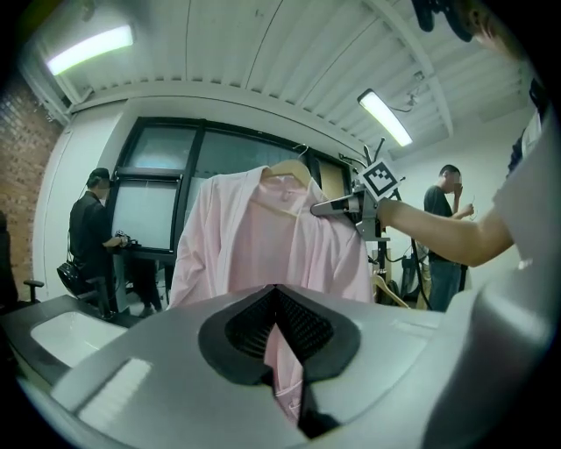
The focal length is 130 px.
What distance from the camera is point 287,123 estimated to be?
1496mm

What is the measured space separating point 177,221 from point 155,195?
397 mm

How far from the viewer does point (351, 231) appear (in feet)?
0.90

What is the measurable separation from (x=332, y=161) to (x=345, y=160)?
28.9 cm

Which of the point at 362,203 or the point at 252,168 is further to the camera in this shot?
the point at 252,168

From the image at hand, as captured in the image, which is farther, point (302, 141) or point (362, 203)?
point (302, 141)

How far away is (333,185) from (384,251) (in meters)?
1.70

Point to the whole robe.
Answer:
(262, 236)

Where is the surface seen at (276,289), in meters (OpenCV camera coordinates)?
(-0.001, 0.052, 0.098)

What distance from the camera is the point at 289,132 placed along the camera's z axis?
1.65 meters

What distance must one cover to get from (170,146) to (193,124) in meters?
0.40

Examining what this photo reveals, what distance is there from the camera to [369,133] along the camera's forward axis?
5.677 ft

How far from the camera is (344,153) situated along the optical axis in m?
2.01

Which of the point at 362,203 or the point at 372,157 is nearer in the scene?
the point at 362,203

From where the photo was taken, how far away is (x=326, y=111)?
1.47 m

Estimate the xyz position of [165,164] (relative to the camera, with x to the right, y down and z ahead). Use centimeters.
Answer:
(-127.1, -67.4, 115.4)

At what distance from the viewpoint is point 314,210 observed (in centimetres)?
29.5

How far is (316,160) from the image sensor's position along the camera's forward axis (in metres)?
1.94
